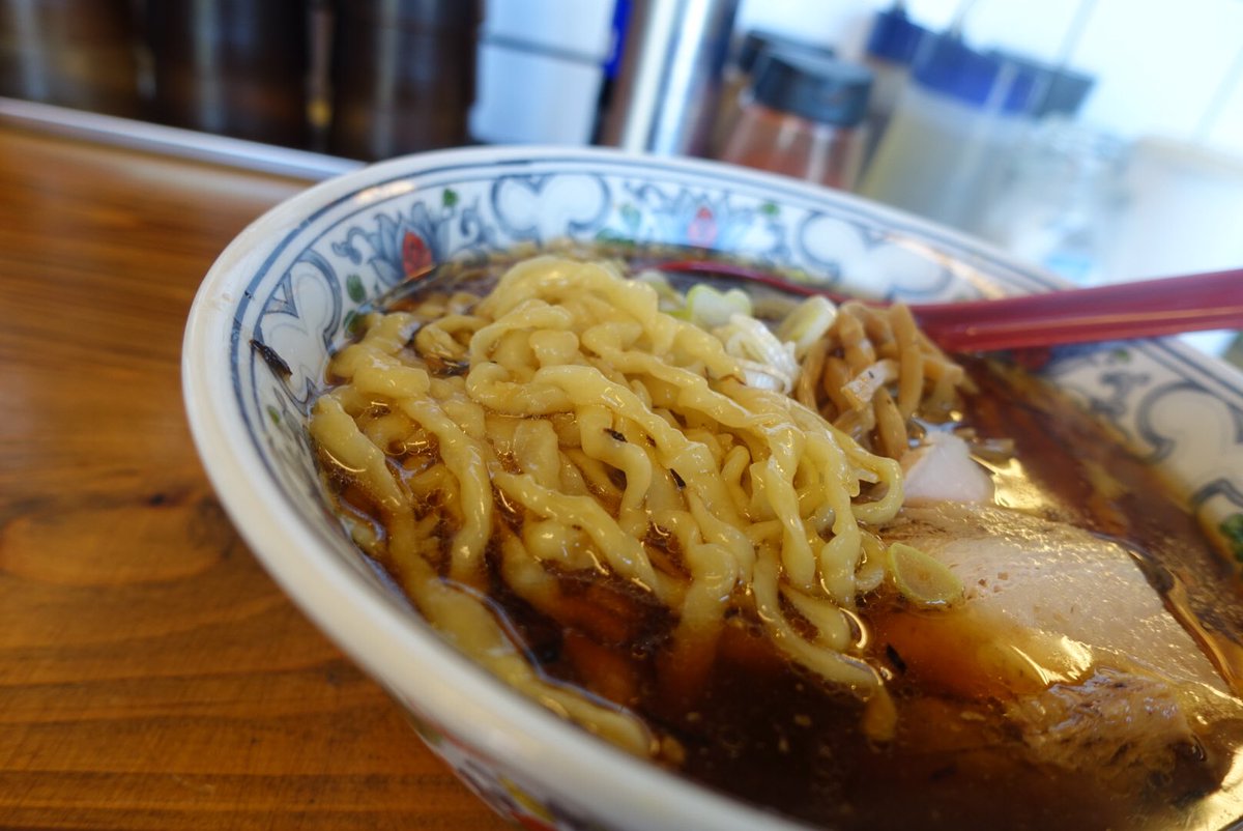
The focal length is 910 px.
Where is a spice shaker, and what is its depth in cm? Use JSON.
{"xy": [804, 118], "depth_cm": 34.9}
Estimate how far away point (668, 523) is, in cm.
18.9
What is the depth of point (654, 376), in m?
0.210
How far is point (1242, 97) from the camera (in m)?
0.428
